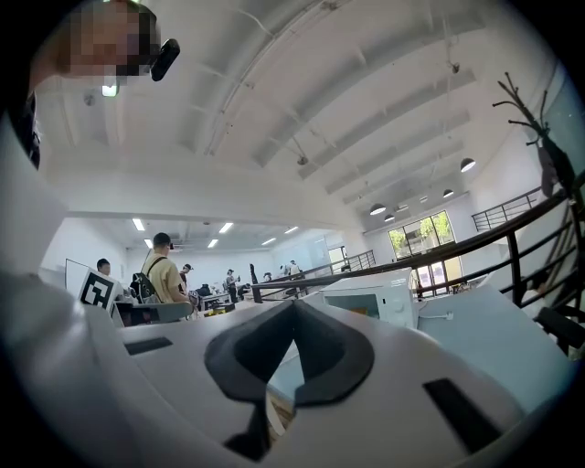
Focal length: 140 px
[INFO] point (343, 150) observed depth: 10 feet.
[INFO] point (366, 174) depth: 13 feet.
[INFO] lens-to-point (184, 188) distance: 6 feet.
